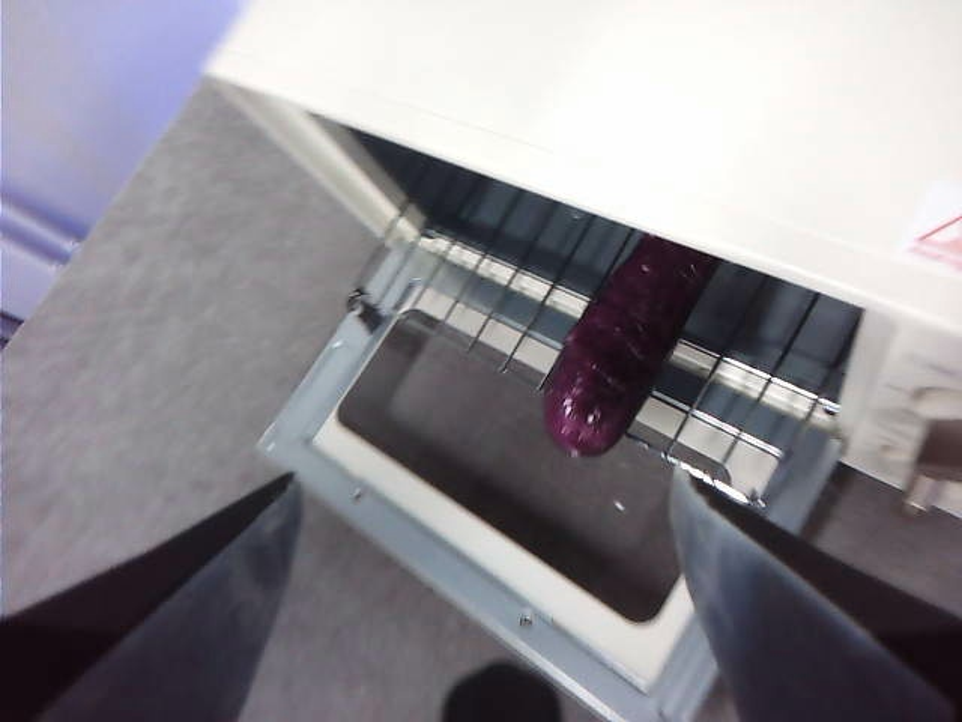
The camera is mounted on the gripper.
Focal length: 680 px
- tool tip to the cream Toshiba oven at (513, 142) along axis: 5 inches
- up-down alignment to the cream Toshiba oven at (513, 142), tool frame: Up: 2 inches
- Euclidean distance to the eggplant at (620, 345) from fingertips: 6 inches
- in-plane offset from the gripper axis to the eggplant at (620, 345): Right: 2 inches, down: 1 inch
